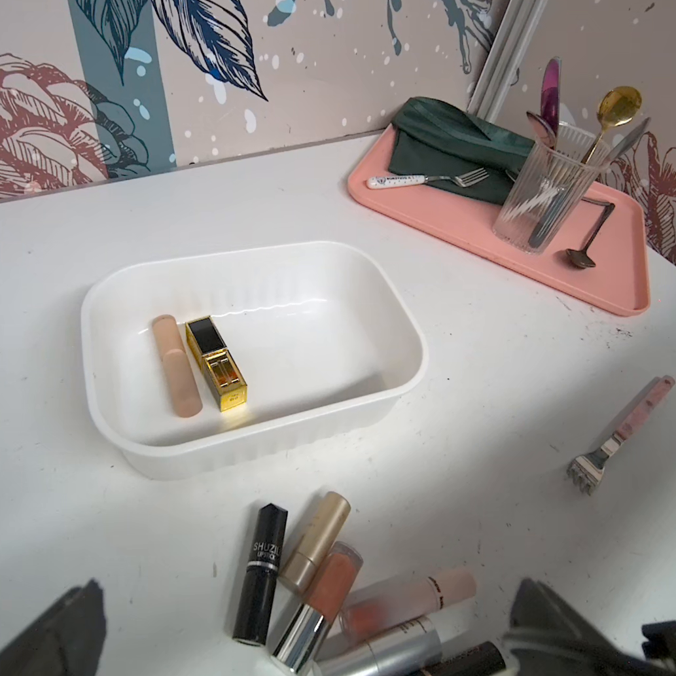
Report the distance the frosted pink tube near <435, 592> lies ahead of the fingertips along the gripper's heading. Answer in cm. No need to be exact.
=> 13 cm
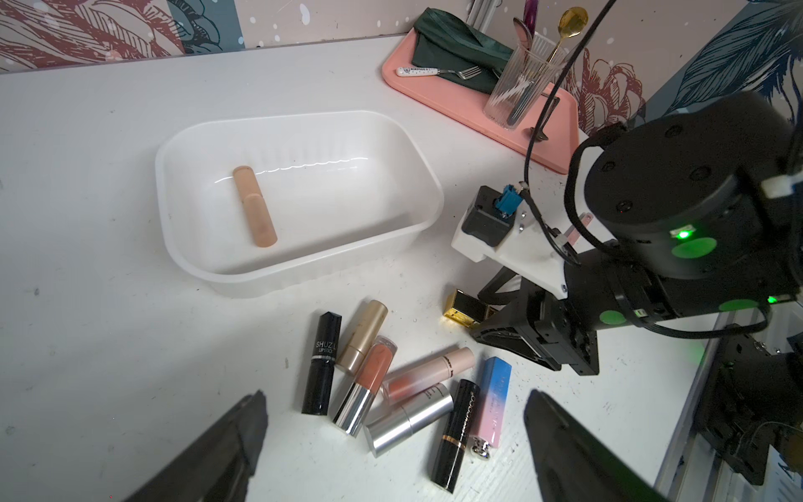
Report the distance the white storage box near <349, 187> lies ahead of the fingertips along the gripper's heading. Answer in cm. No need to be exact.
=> 28 cm
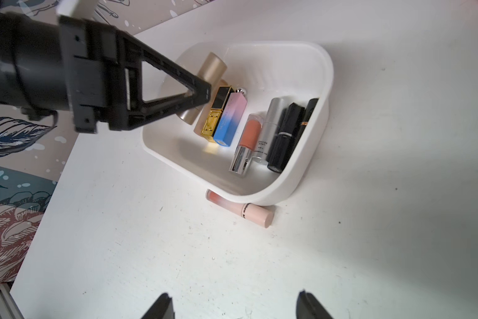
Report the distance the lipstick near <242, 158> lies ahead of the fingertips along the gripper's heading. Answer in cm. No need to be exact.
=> 19 cm
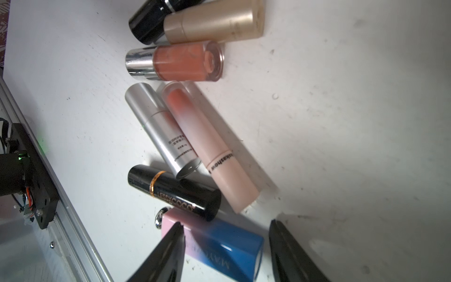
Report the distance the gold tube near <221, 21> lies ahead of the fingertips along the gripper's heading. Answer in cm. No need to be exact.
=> 4 cm
